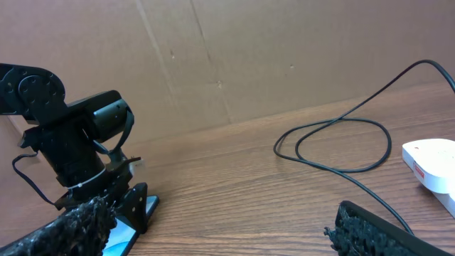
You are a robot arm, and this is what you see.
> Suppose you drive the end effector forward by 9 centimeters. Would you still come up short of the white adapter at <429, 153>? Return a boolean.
True
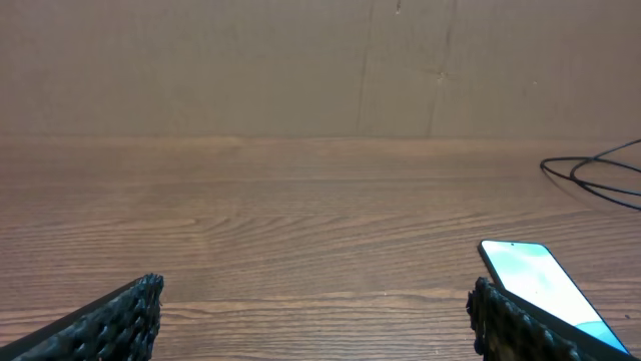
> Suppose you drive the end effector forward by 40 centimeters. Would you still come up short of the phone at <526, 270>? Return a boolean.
False
